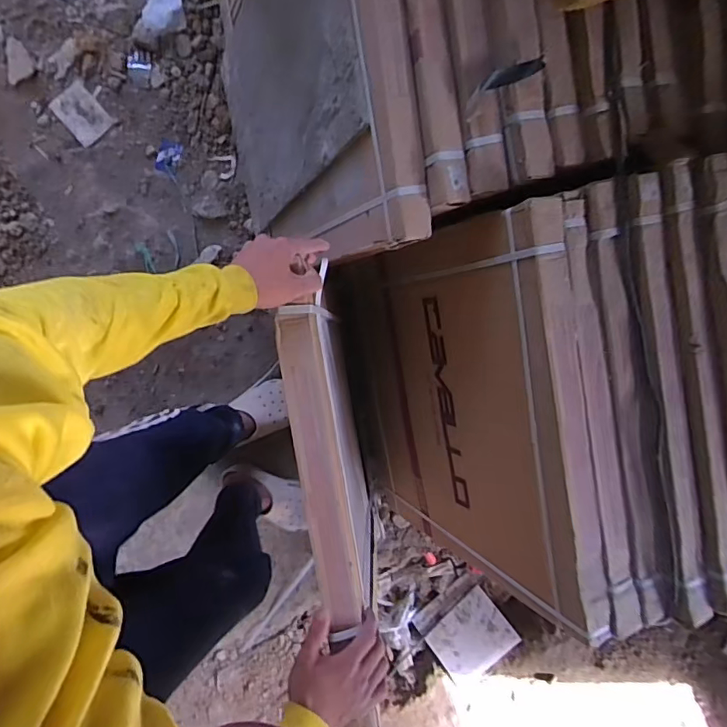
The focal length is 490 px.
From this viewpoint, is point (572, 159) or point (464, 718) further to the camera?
point (464, 718)

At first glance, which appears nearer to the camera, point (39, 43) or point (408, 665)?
point (39, 43)

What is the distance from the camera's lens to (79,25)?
1.107m

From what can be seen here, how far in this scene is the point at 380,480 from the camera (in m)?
1.222

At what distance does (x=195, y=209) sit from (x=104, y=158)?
23.7 cm

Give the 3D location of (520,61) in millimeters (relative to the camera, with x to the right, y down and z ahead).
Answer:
(190, -365, 597)

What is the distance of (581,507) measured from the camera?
68.2cm

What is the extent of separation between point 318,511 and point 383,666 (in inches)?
8.76

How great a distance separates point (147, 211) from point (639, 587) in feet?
4.008

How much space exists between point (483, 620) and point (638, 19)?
143.9 centimetres

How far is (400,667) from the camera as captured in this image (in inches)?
56.38

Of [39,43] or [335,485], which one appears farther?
[39,43]

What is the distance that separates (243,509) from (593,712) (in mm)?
1252

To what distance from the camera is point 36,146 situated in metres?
1.137

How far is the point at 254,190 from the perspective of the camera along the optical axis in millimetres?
1083

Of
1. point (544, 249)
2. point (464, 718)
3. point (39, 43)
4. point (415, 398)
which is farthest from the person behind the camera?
point (464, 718)

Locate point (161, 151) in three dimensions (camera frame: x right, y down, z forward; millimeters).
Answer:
(-473, -497, 1156)

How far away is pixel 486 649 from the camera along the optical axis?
142.5 cm

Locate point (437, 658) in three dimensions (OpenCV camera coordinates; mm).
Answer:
(214, 852, 1428)

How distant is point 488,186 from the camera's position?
63.3 centimetres

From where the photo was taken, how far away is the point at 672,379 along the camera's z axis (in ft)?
2.129

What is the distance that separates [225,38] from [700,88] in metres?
0.941

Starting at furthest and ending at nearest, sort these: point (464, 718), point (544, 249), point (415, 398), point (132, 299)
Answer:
point (464, 718), point (415, 398), point (544, 249), point (132, 299)
